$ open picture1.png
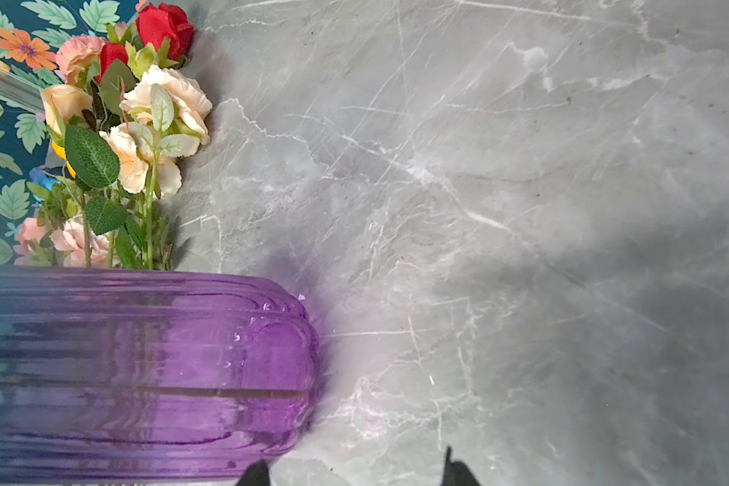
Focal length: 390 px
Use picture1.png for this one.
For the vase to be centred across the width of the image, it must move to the right.
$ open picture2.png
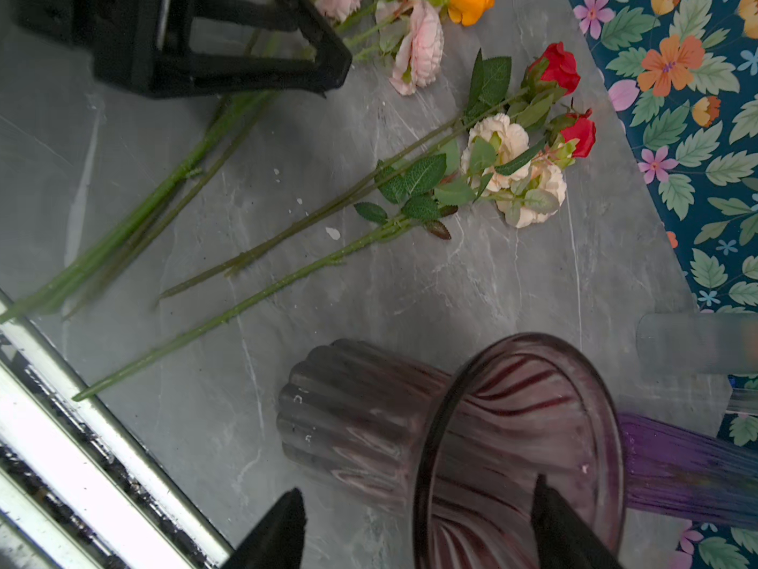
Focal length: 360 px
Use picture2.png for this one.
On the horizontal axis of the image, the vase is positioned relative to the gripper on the right.
